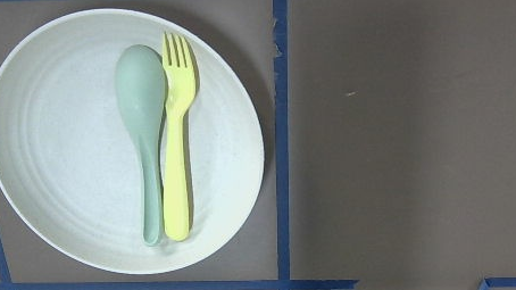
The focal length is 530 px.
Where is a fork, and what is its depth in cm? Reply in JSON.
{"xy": [177, 152], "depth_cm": 39.4}
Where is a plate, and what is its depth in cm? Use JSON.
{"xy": [60, 164], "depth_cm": 40.6}
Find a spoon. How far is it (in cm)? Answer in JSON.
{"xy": [144, 129], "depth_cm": 38.2}
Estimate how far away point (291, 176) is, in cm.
41.8
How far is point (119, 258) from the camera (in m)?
0.424
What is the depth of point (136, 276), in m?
0.455
